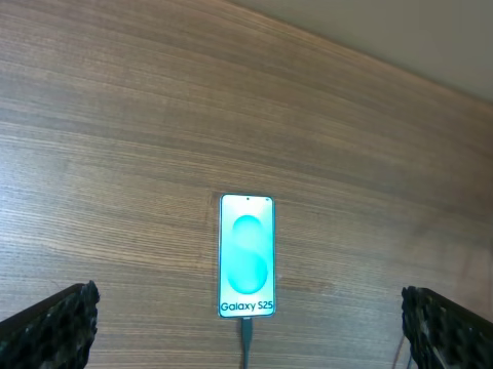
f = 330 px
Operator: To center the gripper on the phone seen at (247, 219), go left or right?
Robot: Left, no doubt.
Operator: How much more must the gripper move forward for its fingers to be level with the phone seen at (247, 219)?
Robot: 28.2 centimetres in the pointing direction.
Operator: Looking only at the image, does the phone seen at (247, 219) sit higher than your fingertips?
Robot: Yes.
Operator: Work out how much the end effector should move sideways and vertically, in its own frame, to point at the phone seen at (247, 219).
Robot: Move 1.0 centimetres to the left and 14.8 centimetres down.
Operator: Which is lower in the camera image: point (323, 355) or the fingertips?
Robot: Point (323, 355) is lower in the camera image.
